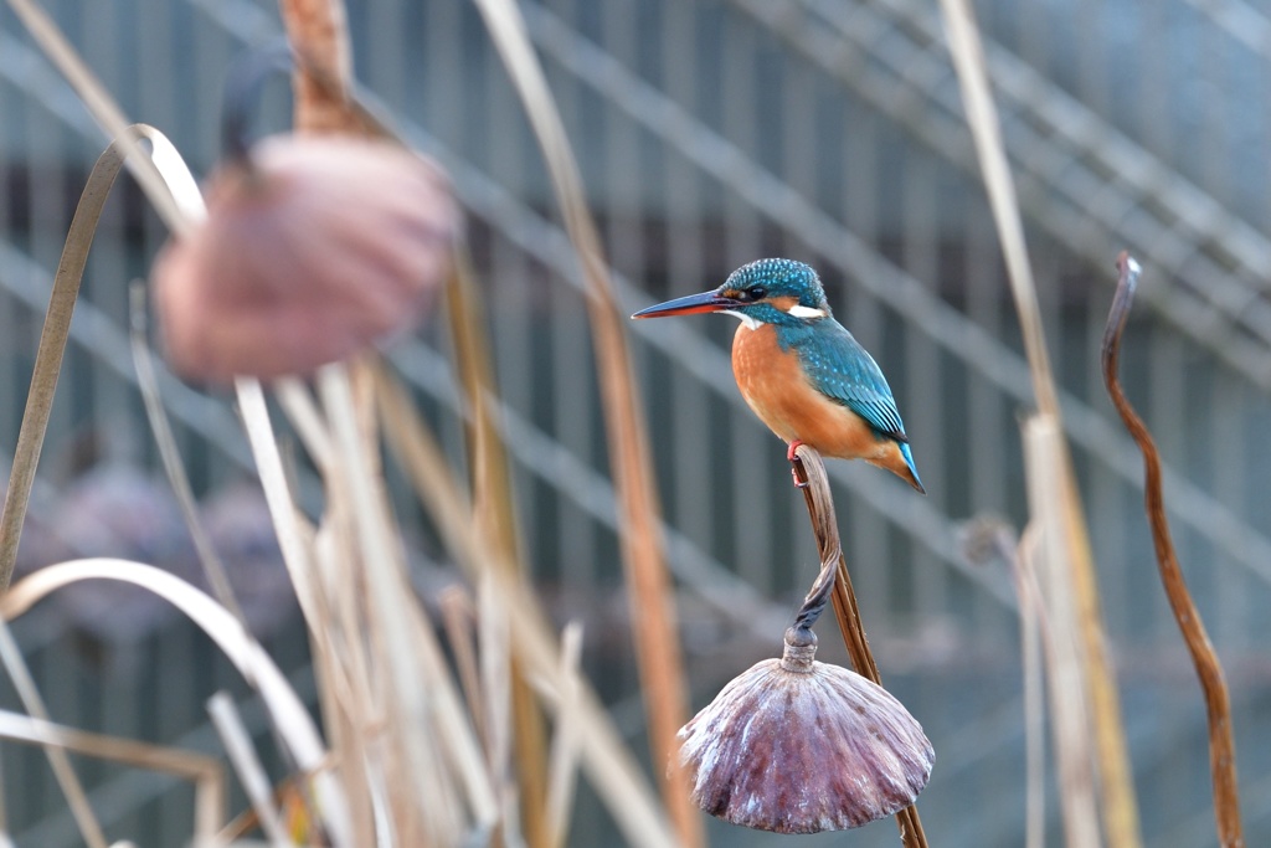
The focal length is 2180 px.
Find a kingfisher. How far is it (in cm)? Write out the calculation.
Location: (804, 366)
Opposite edges: (726, 279), (924, 493)
Apparent span = sqrt((924 - 726)**2 + (493 - 279)**2) = 292 px
Real span ~ 11.5 cm
Depth = focal length * real span / apparent span = 2180 * 11.5 / 292 = 85.9 cm
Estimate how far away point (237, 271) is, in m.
0.547
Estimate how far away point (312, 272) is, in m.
0.543
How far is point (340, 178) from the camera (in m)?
0.554
